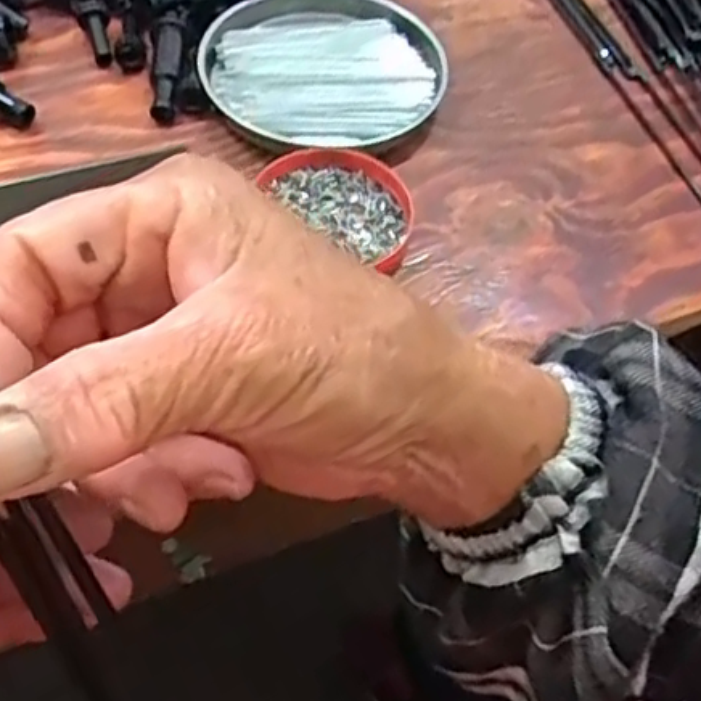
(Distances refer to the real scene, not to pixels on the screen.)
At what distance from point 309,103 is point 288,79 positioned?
30 millimetres

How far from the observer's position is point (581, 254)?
1.523 ft

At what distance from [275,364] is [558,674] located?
4.60 inches

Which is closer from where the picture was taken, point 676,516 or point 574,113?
point 676,516

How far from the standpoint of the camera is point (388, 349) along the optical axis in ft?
0.66

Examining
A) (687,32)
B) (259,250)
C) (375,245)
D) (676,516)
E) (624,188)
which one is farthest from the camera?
(687,32)

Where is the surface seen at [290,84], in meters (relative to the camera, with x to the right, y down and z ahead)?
(-0.034, -0.151, 0.514)

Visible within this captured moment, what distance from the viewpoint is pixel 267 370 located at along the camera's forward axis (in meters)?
0.18

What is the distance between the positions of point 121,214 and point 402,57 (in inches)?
14.55

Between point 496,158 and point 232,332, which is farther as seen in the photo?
point 496,158

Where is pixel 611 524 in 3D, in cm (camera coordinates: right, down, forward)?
(6.3, 4.2, 22.0)

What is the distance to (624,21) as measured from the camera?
1.917ft

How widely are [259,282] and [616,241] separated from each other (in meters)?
0.32

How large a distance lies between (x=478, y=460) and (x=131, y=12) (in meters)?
0.42

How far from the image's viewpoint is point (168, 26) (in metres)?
0.52

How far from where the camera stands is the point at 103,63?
20.51 inches

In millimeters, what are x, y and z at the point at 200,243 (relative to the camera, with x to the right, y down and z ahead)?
(-33, -24, 202)

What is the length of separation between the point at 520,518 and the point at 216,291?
101mm

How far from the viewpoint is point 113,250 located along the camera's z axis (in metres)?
0.20

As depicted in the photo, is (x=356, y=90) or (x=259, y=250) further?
(x=356, y=90)

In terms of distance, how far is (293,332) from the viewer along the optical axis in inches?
7.41

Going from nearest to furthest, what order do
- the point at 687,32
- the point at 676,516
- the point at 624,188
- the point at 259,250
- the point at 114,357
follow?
1. the point at 114,357
2. the point at 259,250
3. the point at 676,516
4. the point at 624,188
5. the point at 687,32

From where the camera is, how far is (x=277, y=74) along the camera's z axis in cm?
51.8
